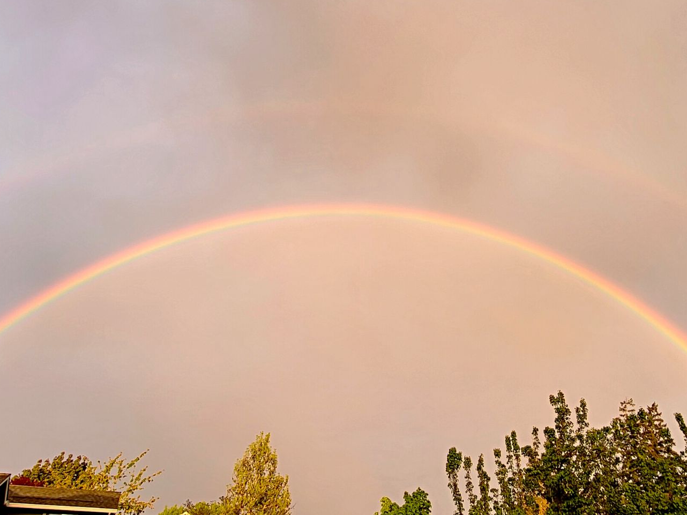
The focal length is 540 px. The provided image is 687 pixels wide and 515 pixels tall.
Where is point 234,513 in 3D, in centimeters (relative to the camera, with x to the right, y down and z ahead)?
(-607, 1481, 3335)

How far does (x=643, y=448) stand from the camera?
100ft

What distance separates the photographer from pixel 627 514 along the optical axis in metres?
28.0

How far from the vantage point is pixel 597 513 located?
95.4 ft

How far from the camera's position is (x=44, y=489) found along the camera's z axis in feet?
98.6

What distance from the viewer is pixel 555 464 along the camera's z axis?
3087cm

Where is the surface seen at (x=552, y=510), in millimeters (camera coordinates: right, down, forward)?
(11885, 14060, 30443)

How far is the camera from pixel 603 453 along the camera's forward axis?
30.3 metres

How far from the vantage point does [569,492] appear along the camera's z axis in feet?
98.1

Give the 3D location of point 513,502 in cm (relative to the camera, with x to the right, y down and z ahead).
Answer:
(1062, 1493, 3359)

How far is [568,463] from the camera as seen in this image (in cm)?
3069

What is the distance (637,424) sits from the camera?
104 ft

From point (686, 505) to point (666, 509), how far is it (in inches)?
39.0
